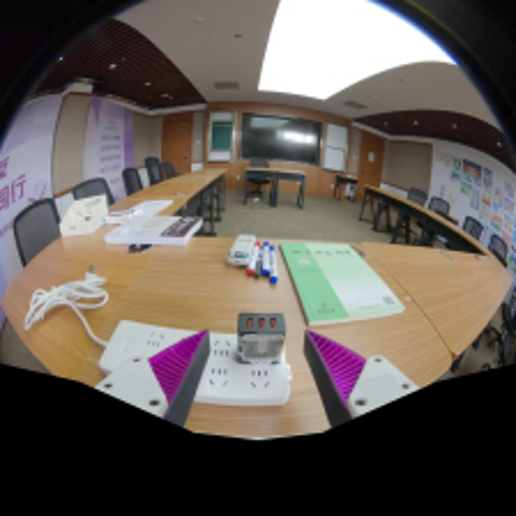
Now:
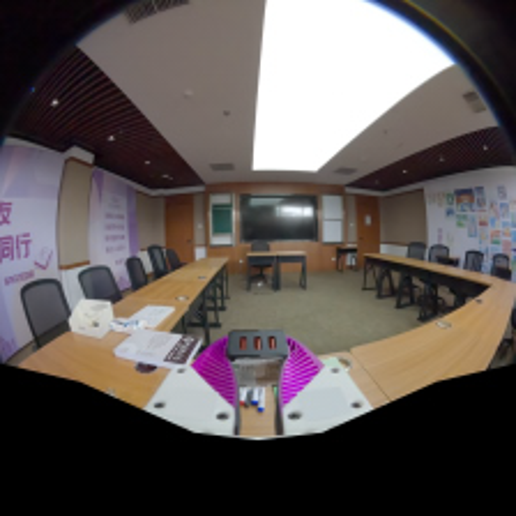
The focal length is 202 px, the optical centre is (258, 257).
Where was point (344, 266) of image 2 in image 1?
[342, 195]
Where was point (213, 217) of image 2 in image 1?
[212, 134]
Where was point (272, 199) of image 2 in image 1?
[276, 120]
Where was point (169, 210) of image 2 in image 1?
[167, 128]
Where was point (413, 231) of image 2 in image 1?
[416, 180]
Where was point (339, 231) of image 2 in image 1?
[341, 161]
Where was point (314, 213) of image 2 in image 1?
[317, 141]
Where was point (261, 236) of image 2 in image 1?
[261, 154]
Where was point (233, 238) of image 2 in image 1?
[232, 155]
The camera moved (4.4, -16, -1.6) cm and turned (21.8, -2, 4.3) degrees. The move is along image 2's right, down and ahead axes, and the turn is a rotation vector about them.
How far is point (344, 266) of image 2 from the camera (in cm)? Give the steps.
In image 1: (342, 195)
Lens distortion: too large to triangulate
Depth ≈ 596.9 cm
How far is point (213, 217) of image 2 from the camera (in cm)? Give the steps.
In image 1: (212, 134)
Lens distortion: too large to triangulate
Depth ≈ 564.6 cm
